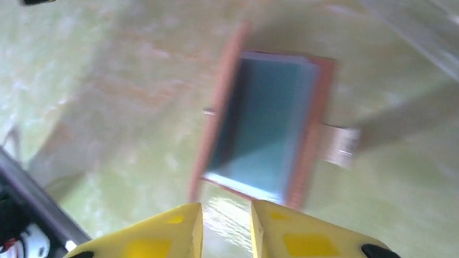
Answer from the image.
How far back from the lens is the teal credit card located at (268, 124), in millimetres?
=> 207 mm
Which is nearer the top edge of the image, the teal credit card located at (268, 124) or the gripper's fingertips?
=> the teal credit card located at (268, 124)
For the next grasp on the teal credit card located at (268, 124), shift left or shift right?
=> right
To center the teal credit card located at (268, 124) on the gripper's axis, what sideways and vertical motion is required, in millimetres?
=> right 31 mm / down 31 mm
